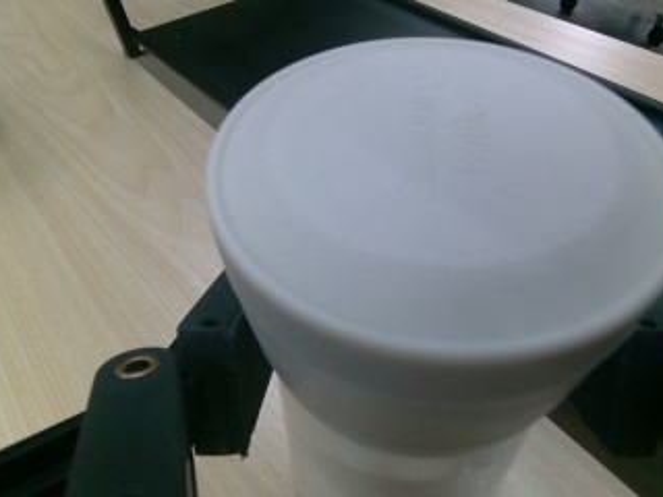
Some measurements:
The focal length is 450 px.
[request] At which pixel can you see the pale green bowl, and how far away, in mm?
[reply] I can't find the pale green bowl in this picture.
[request] Point to the jar, then give the depth in mm.
[reply] (446, 257), 52 mm
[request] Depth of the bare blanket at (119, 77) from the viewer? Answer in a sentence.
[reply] No bare blanket in view, so I can't say.
